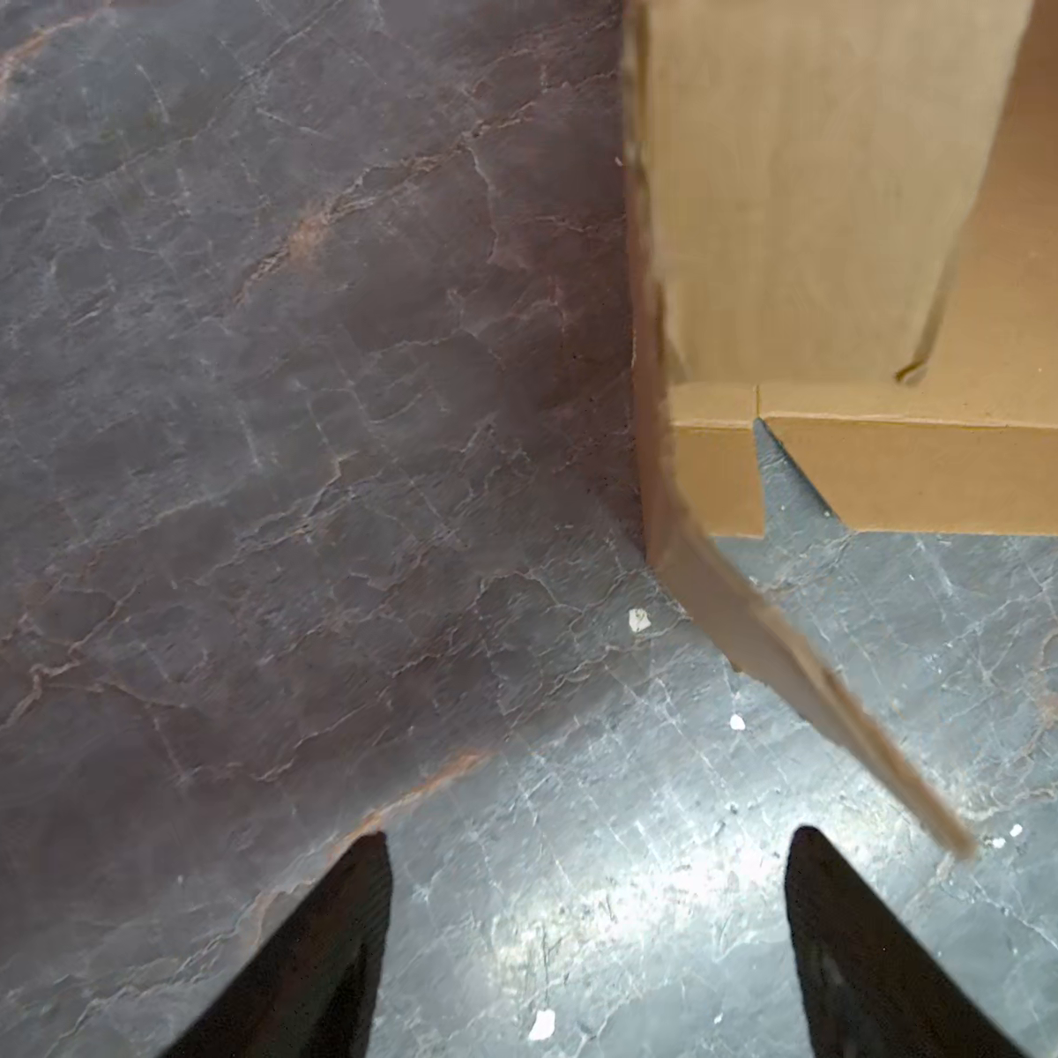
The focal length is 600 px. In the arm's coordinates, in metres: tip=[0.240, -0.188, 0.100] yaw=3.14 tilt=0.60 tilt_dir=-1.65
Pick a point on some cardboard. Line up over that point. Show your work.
Cardboard: pixel (1014, 270)
Spot straight below the gripper: (567, 741)
Offset right in the picture ~ 0.158 m
Offset up in the picture ~ 0.147 m
Picture right, in the arm's axes = (cos(yaw), sin(yaw)) = (cos(3.14), sin(3.14)) = (-1.000, 0.002)
Picture up, in the arm's axes = (-sin(yaw), cos(yaw)) = (-0.002, -1.000)
Move = offset right * picture right + offset up * picture up = 0.158 * (-1.000, 0.002) + 0.147 * (-0.002, -1.000) = (-0.158, -0.147) m
Target = tip + move = (0.240, -0.188) + (-0.158, -0.147) = (0.082, -0.335) m
Distance to move = sqrt((-0.158)**2 + (-0.147)**2) = 0.216 m
Lined up before the move (within 0.02 m)? 0.216 >= 0.02, so no
